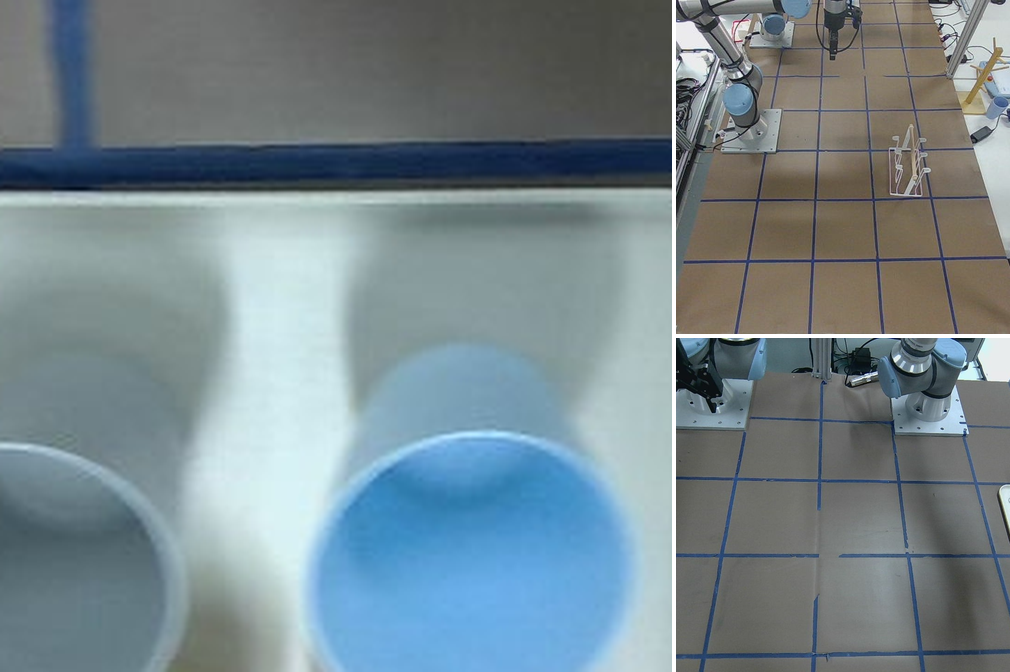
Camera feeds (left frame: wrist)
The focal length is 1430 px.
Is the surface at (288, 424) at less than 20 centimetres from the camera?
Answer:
No.
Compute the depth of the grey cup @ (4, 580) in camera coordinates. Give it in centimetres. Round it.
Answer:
39 centimetres.
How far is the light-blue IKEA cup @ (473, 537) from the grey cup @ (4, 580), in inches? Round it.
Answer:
5 inches.
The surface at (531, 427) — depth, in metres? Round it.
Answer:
0.36 metres.
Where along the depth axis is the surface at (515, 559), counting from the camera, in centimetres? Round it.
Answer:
38 centimetres.
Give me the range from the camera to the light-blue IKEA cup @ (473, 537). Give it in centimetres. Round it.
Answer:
39 centimetres.
